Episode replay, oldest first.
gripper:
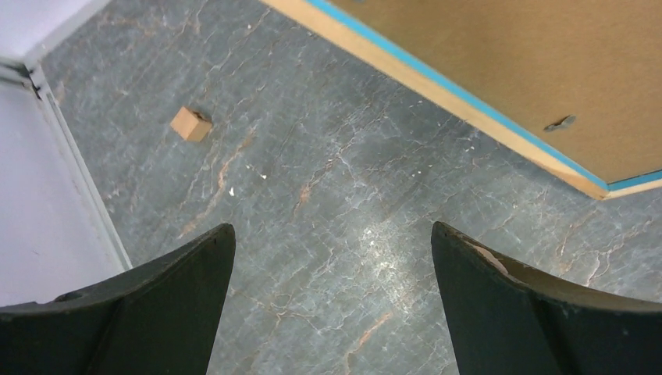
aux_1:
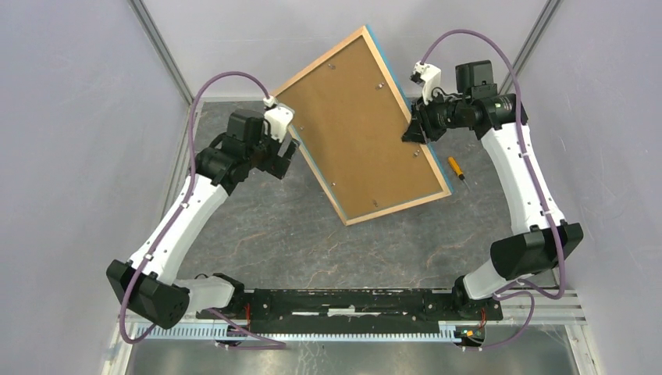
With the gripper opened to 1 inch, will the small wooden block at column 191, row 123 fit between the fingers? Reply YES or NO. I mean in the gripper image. NO
